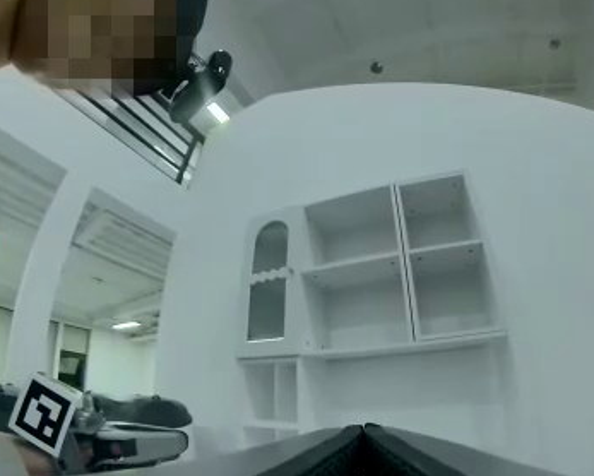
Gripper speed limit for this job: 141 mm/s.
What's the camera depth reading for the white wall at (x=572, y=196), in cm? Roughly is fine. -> Maybe 78 cm.
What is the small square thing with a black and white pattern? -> A printed visual marker tag
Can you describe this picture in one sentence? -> A tilted wide-angle view looks up past dark gripper tips at a white shelving unit against a pale wall, with part of a person with a blurred-out face at the upper left.
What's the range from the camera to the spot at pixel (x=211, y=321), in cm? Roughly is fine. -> 151 cm, roughly.
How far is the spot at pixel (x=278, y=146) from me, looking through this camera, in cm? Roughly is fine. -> I'd estimate 199 cm.
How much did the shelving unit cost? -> The photo can't tell me what the shelving unit cost.
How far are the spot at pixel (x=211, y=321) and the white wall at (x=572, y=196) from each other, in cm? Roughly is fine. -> Straight line: 203 cm.
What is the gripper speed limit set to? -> 141 mm/s
